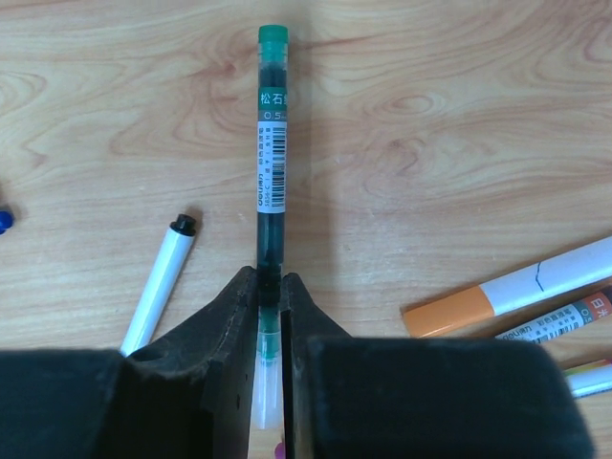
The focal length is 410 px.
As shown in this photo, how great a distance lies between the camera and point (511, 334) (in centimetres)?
15.5

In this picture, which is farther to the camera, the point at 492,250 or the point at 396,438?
the point at 492,250

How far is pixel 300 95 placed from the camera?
0.141 m

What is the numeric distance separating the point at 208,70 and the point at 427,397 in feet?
0.440

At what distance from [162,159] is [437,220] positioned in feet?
0.337

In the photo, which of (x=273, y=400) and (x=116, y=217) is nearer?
(x=273, y=400)

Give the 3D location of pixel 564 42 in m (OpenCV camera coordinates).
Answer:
(0.085, -0.061, 0.137)

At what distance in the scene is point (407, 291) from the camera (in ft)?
0.520

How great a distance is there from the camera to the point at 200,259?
0.511 feet

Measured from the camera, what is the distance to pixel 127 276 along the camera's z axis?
0.158 meters

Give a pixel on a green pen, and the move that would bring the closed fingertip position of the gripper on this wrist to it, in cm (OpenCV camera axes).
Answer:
(271, 163), offset (0.2, -3.8, -1.8)

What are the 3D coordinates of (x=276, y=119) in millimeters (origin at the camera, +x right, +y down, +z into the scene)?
(-9, -35, 128)

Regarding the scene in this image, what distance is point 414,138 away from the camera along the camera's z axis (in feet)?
0.475

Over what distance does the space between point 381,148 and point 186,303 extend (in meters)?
0.094

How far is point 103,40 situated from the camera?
137 mm

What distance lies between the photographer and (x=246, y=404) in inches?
3.67

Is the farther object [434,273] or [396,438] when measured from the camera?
[434,273]

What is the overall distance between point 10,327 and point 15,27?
0.116 metres
